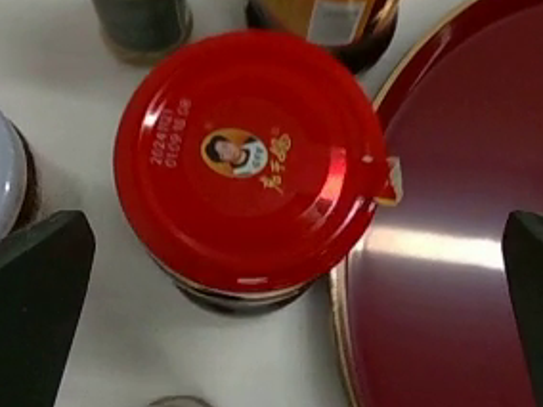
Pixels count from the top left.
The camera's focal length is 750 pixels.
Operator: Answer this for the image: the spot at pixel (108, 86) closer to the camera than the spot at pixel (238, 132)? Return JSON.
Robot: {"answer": false}
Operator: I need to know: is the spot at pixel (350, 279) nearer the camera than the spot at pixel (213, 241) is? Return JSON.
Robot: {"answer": false}
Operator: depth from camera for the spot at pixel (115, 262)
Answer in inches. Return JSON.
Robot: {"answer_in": 12.1}
